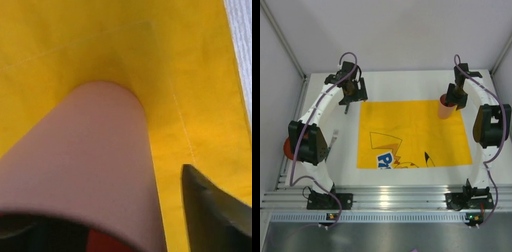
do i go right to grab the cup near (86, 164)? (Y/N) Answer: N
